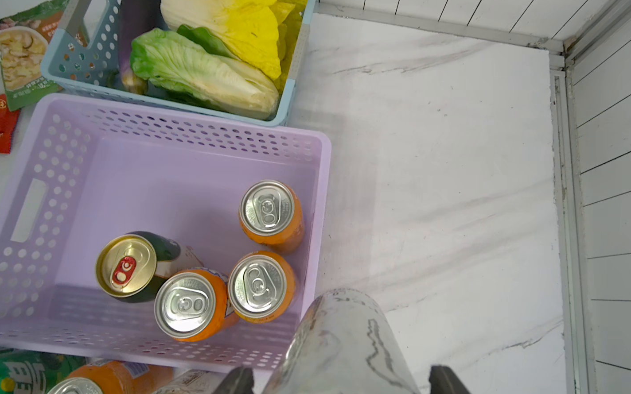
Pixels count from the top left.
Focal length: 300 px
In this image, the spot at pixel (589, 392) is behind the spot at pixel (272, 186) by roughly 0.056 meters.
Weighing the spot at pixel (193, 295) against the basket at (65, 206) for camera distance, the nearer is the spot at pixel (193, 295).
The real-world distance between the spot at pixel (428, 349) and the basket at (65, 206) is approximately 0.494 meters.
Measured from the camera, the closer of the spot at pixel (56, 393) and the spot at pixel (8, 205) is the spot at pixel (56, 393).
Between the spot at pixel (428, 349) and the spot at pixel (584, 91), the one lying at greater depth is the spot at pixel (584, 91).
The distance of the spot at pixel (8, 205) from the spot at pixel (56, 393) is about 0.196 meters.
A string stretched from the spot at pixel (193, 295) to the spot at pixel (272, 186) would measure 0.120 meters.
